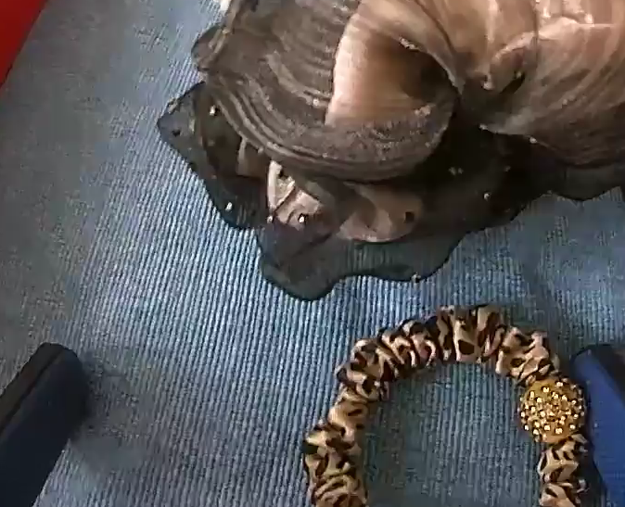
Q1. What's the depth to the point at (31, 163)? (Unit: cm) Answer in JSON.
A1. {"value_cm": 13.7}

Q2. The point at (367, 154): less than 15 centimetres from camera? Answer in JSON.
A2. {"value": true}

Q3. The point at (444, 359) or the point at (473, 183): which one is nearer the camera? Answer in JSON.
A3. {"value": "point at (473, 183)"}

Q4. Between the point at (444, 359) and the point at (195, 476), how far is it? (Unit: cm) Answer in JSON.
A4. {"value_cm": 5.2}

